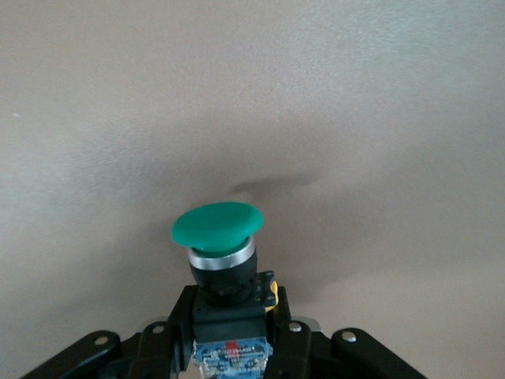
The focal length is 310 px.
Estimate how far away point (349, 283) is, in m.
0.180
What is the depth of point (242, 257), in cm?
12.5
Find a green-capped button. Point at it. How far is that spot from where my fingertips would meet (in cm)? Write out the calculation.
Where the fingertips would meet: pixel (234, 301), depth: about 16.4 cm
Green-capped button: pixel (216, 229), depth: about 12.6 cm
Forward = object depth - fingertip depth = 12.6 - 16.4 = -3.8 cm
Right of the fingertips: about -0.5 cm
Down from the fingertips: about -4.4 cm
Total distance = sqrt(forward^2 + right^2 + down^2) = sqrt((-3.8)^2 + (-0.5)^2 + (-4.4)^2) = 5.8 cm
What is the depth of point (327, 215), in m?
0.169
